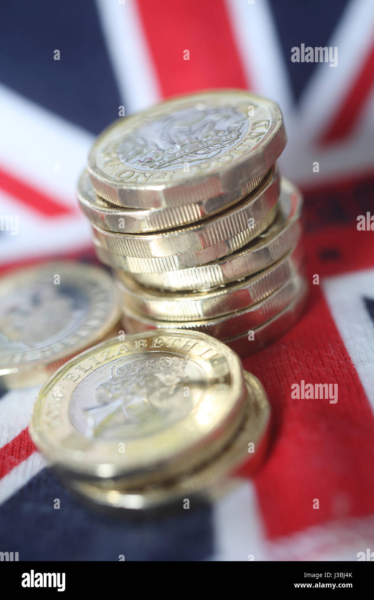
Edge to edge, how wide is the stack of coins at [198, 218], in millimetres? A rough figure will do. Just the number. 24
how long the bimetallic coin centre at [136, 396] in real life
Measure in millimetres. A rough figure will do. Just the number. 15
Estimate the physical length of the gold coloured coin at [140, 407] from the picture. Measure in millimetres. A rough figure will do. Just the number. 23
